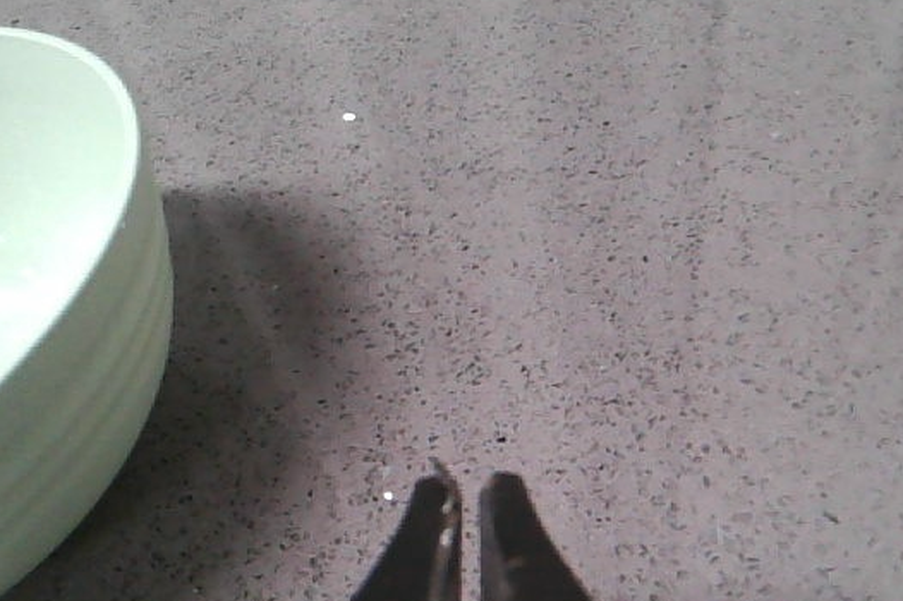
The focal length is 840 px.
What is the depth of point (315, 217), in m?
0.328
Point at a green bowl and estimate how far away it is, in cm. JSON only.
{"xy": [38, 265], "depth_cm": 29.4}
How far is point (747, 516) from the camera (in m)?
0.221
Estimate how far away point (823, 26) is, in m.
0.365
